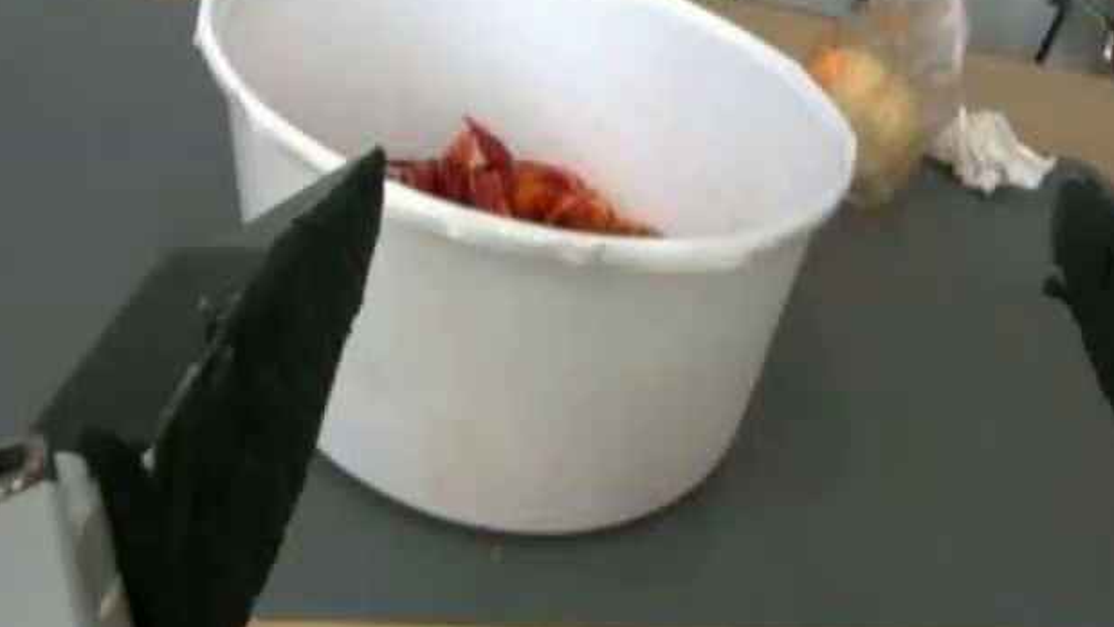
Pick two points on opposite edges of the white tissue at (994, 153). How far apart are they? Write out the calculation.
Physical span ≈ 4.7 cm
Opposite edges: (967, 186), (1013, 132)
Apparent span = √((1013 - 967)² + (186 - 132)²) = 71 px
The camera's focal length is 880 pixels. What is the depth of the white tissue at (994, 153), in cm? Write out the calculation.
Depth = focal length · physical span / apparent span = 880 · 4.7 / 71 = 58.3 cm
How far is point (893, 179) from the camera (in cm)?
52.6
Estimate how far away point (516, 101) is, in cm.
41.1
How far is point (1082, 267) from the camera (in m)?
0.120
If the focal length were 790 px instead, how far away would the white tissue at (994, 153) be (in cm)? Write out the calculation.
Depth = focal length · physical span / apparent span = 790 · 4.7 / 71 = 52.3 cm
